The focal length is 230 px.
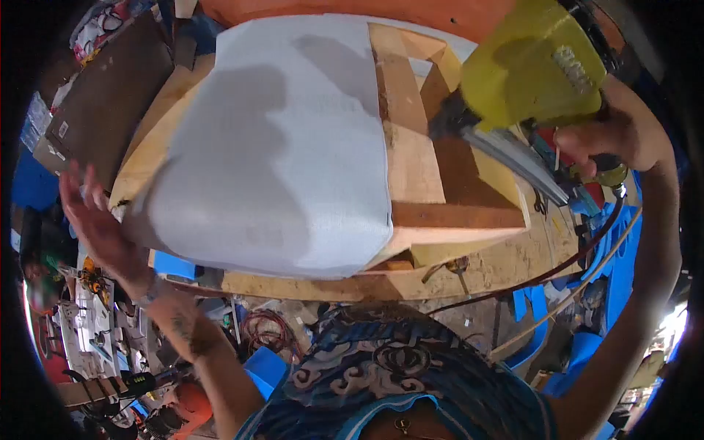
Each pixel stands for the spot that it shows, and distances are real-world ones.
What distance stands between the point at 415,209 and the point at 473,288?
0.55 m

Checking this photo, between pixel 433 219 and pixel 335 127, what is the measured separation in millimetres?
114

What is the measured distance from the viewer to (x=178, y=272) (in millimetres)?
481

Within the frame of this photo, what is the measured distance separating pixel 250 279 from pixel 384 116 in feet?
1.69

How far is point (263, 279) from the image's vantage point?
532 millimetres

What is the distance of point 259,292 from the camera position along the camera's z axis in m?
0.53

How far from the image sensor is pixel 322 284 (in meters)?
0.56

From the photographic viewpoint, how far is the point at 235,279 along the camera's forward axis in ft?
1.72

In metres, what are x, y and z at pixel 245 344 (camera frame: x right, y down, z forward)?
(-0.720, 0.818, 1.174)

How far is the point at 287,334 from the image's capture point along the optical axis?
3.995 feet

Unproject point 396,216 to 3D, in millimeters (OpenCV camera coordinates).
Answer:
(32, -2, 178)

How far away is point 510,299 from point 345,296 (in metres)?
1.56

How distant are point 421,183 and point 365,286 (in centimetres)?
42.6

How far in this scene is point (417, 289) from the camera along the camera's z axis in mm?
563

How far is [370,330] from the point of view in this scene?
1.035ft

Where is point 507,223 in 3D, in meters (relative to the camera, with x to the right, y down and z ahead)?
(0.154, 0.005, 0.192)

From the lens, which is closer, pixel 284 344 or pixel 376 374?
pixel 376 374

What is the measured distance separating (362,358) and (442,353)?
0.330 ft

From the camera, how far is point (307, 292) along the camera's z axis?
0.54m
